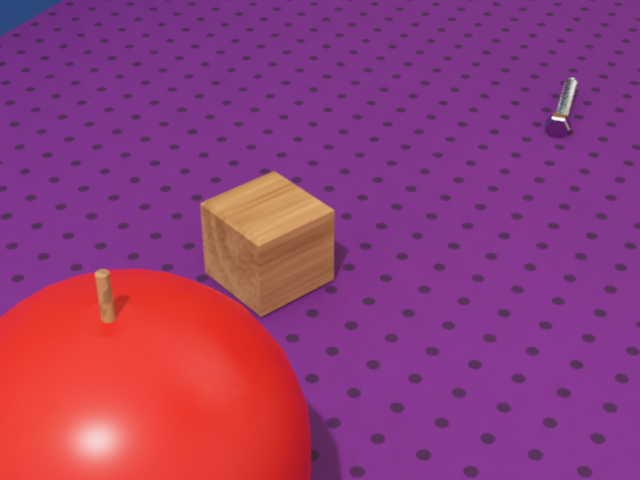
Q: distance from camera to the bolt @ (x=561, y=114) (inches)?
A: approximately 14.9 inches
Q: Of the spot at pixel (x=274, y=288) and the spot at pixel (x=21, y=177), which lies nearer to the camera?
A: the spot at pixel (x=274, y=288)
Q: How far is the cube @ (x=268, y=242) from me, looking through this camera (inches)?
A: approximately 11.3 inches
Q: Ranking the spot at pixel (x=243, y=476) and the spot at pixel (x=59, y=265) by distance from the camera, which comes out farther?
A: the spot at pixel (x=59, y=265)
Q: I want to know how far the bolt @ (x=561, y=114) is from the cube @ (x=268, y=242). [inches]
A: approximately 5.5 inches
